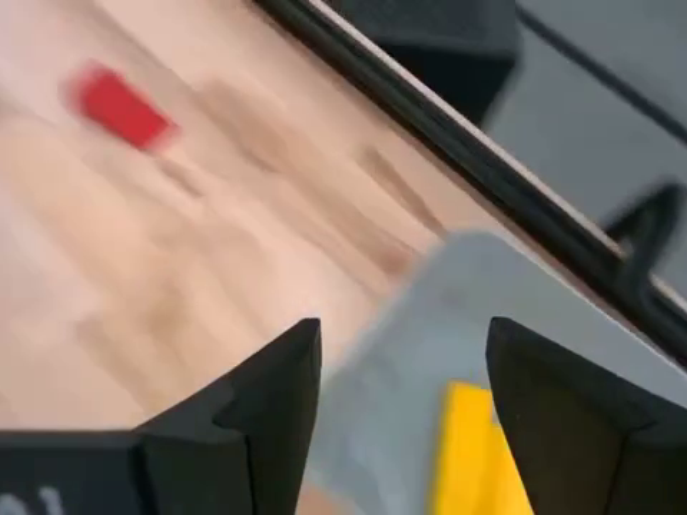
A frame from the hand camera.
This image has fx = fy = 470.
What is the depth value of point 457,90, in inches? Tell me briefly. The distance from the camera to point 457,90 is 32.4 in.
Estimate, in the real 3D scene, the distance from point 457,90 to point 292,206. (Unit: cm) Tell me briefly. Measured point to point, point 457,90 and point 292,206 are 62.8 cm apart.
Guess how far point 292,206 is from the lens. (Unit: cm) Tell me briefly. Point 292,206 appears at a camera distance of 30.5 cm.
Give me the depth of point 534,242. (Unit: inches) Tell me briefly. Measured from the camera, point 534,242 is 12.4 in away.
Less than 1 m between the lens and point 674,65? No
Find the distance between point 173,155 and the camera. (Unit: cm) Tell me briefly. Seen from the camera, point 173,155 lies at a depth of 31.1 cm.
